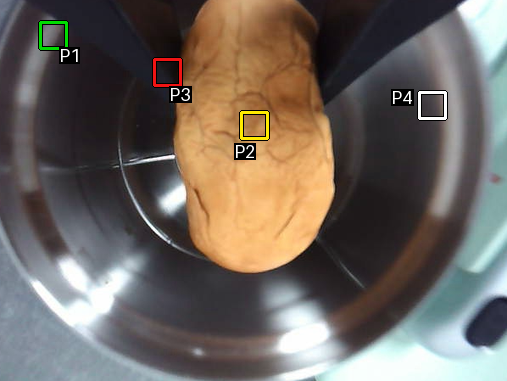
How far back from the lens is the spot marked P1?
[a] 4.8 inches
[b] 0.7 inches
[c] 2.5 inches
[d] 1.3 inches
[a]
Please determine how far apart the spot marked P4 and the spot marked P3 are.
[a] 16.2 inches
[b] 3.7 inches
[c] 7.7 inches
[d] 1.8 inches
[b]
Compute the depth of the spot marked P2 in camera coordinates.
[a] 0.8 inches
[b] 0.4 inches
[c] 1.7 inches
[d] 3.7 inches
[d]
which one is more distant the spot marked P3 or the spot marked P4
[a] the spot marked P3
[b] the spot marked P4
[b]
